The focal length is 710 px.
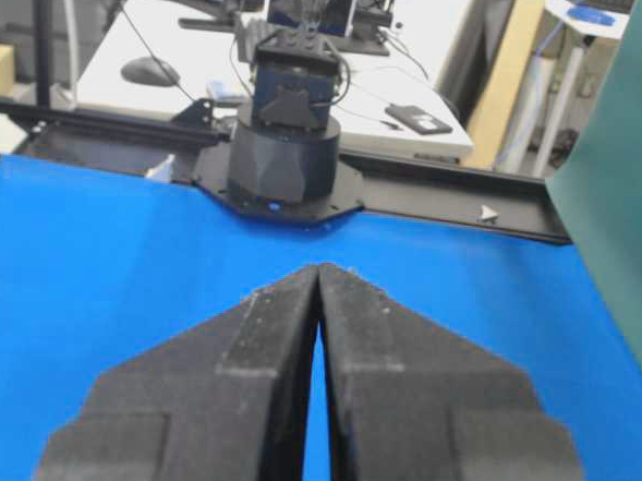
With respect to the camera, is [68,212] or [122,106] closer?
[68,212]

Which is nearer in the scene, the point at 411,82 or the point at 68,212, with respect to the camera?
the point at 68,212

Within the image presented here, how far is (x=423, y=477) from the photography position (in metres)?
0.076

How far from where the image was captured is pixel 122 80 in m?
1.125

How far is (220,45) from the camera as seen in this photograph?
1.371m

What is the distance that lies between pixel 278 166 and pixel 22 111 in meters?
0.379

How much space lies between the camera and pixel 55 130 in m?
0.901

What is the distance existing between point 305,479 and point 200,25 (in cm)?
117.2

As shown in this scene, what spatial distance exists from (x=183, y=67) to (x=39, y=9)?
1.131ft

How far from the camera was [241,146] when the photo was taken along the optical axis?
2.530ft

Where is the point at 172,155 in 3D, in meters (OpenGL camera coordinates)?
(-0.186, 0.106, -0.891)

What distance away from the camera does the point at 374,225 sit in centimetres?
81.4

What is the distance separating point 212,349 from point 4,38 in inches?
119.27

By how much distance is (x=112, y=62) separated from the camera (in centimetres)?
118.8

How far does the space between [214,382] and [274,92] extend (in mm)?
662

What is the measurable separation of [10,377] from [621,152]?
0.593 meters

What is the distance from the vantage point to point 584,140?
791mm

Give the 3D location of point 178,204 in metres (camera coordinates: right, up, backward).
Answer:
(-0.156, 0.039, -0.776)

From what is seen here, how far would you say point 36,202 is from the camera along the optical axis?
72.9 cm

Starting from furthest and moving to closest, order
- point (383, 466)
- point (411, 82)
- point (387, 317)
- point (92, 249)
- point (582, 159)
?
point (411, 82) > point (582, 159) > point (92, 249) > point (387, 317) > point (383, 466)

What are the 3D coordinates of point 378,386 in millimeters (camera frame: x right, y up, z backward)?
(7, -18, -87)

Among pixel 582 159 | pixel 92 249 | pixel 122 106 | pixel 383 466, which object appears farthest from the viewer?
pixel 122 106
